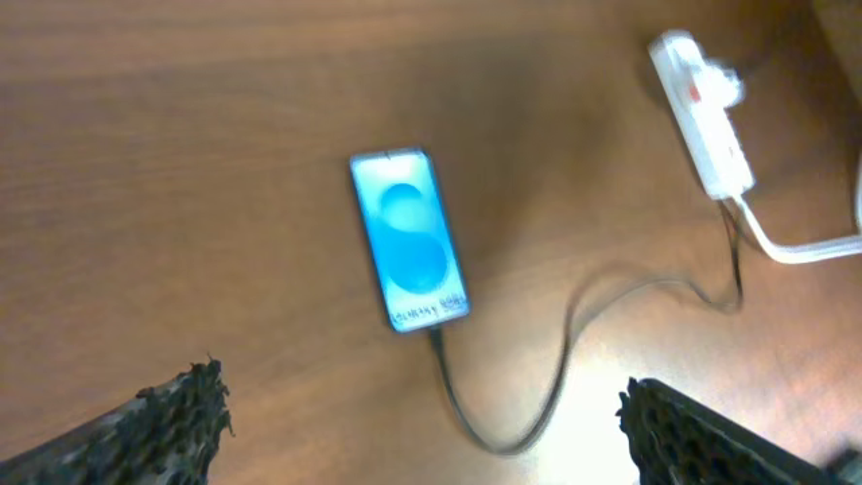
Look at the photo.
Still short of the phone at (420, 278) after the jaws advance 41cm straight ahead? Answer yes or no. No
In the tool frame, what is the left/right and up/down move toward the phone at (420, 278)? 0.9cm left, 12.6cm down
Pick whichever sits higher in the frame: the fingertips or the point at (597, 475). The fingertips
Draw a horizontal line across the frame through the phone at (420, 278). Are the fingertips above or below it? Below
